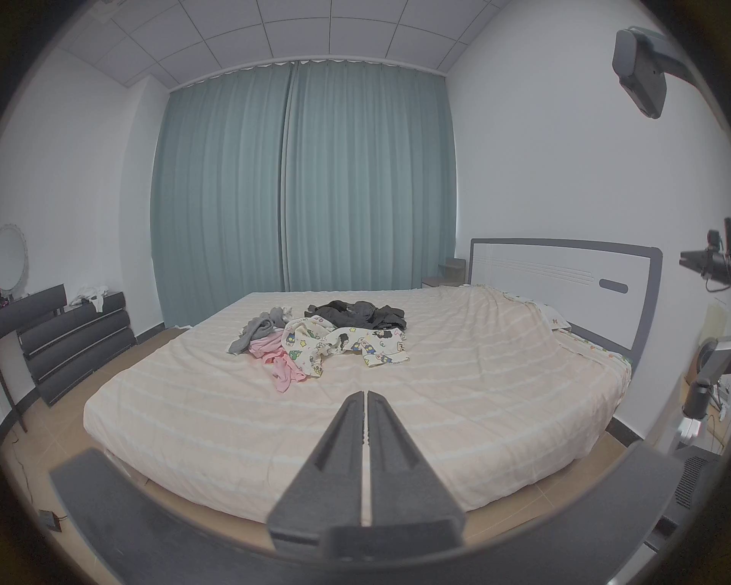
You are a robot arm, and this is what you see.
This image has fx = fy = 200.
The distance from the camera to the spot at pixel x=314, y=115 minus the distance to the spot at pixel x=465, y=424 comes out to 1.11 meters.
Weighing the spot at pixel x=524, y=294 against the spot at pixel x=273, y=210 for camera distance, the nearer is the spot at pixel x=524, y=294.
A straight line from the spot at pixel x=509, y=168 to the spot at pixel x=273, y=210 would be 1.95 meters long.
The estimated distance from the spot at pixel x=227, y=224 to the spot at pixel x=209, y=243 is 0.27 meters.
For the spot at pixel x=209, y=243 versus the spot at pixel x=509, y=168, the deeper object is the spot at pixel x=209, y=243.
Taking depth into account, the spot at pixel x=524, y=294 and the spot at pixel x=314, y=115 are 2.31 meters apart.
